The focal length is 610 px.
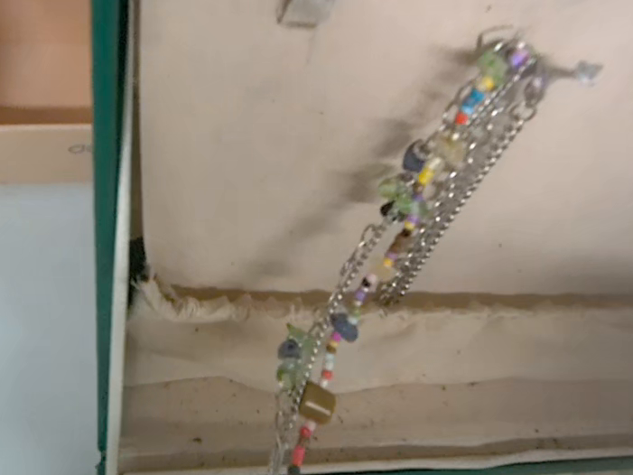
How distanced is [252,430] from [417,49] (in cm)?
11.7

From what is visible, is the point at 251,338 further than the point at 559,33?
Yes

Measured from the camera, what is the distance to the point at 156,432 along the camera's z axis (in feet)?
0.57

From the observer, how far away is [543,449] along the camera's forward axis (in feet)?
0.68

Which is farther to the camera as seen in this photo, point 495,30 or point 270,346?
point 270,346

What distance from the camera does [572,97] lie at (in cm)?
13.0

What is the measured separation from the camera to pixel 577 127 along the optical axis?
0.450 feet

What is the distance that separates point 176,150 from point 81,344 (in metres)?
0.14

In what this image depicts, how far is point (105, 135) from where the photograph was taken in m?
0.09

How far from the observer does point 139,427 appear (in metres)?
0.17

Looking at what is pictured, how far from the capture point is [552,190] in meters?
0.15

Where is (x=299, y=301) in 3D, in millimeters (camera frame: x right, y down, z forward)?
(-5, 15, 162)

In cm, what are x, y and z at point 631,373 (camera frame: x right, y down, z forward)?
(10.9, 4.4, 22.5)

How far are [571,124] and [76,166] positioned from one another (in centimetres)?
17.1

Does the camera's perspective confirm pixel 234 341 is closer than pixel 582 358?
Yes

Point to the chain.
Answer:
(424, 196)

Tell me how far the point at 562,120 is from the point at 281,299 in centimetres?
7.8

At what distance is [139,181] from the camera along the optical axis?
0.392 feet
